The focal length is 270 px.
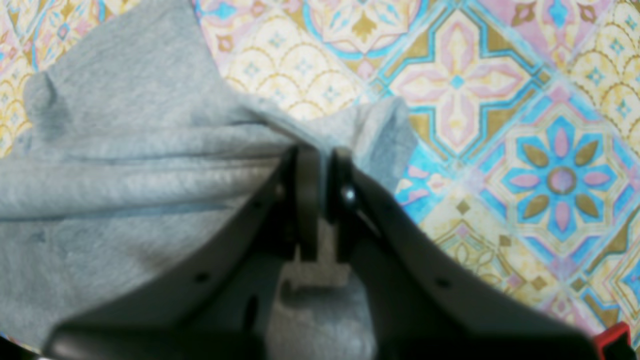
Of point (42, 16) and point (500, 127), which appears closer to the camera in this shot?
point (500, 127)

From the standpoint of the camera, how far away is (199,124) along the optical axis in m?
0.180

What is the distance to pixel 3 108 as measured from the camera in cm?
23.8

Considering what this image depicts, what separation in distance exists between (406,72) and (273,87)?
9.4 cm

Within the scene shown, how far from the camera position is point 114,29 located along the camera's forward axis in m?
0.199

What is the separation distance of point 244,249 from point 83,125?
0.209 m

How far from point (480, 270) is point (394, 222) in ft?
0.482

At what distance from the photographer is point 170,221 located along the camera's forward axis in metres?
0.187

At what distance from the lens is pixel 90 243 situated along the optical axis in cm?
19.4

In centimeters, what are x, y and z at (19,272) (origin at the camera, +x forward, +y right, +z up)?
(19.8, -22.3, -6.8)

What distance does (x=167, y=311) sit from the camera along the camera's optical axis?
0.158ft

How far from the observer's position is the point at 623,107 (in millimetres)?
170

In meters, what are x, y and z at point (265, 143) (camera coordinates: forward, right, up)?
(0.172, -0.035, 0.023)

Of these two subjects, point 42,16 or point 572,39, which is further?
point 42,16

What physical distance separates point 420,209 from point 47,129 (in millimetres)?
275

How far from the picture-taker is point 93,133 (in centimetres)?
19.4

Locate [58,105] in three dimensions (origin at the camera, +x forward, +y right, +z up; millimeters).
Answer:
(199, -193, 55)

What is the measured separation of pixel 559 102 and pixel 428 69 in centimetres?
8.5

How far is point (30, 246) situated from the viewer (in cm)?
19.7

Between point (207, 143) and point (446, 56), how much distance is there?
168mm
